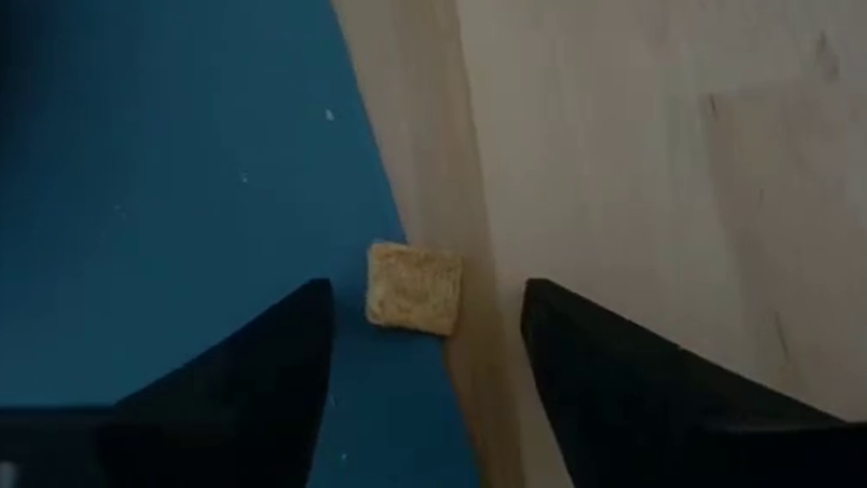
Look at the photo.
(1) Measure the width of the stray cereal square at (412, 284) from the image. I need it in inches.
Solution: 0.7 in
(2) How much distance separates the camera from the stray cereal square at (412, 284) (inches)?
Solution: 4.1 in
